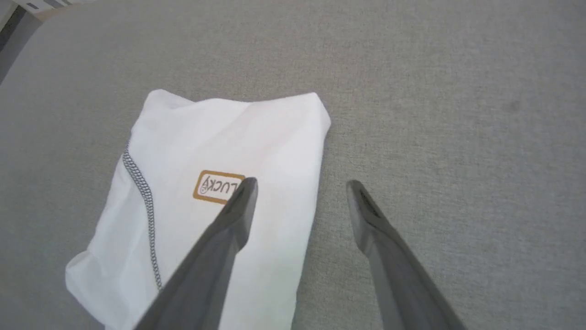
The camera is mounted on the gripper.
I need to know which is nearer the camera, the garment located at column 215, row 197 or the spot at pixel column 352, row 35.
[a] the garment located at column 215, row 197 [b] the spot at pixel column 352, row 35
a

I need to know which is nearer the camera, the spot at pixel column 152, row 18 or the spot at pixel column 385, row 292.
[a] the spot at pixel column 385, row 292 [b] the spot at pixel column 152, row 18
a

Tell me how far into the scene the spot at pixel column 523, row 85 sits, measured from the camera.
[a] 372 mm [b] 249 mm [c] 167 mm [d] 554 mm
c

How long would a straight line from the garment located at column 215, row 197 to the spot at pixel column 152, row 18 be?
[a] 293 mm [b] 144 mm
a

